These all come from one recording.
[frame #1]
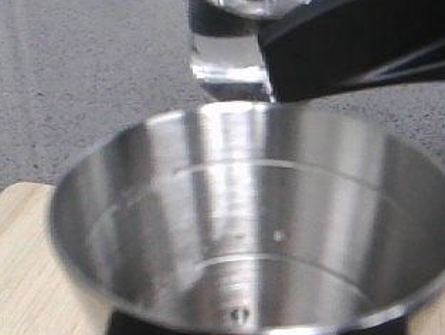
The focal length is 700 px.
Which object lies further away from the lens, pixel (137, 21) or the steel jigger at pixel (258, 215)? Pixel (137, 21).
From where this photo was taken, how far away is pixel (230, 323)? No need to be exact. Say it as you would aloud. Fourteen centimetres.
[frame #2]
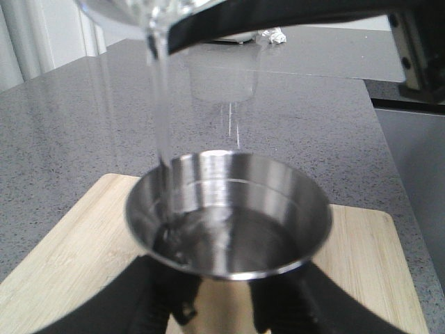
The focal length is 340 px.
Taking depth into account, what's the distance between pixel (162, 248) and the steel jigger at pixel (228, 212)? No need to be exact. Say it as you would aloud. Four centimetres.
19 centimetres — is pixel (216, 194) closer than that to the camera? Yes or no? Yes.
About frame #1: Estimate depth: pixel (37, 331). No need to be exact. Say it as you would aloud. Twenty-seven centimetres.
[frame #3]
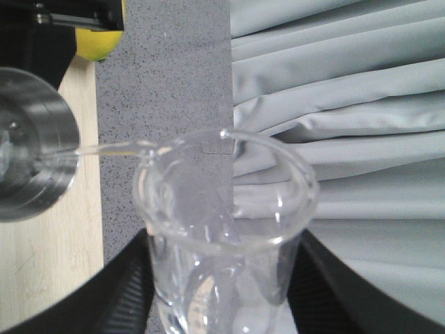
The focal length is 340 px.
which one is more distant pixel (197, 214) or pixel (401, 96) Pixel (401, 96).
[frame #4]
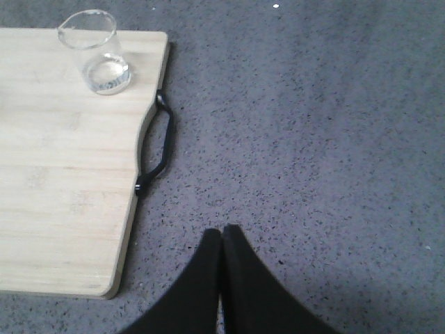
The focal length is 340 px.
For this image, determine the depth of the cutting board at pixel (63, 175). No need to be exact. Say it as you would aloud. Twenty-nine centimetres.
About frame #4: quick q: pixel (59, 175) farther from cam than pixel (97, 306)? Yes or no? Yes.
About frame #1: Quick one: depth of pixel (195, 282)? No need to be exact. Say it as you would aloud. Thirteen centimetres.
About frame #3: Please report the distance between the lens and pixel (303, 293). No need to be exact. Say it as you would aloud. Ten centimetres.
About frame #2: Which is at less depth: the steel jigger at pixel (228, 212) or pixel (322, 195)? Pixel (322, 195).
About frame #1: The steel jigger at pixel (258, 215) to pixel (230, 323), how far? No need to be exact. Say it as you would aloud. Two centimetres.
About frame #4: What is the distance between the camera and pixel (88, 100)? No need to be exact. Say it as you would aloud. Thirty-three centimetres.
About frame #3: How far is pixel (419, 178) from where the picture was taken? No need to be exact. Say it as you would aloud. Fifty centimetres.
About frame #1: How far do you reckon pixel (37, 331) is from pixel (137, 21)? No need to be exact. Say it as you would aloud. Thirty-eight centimetres.
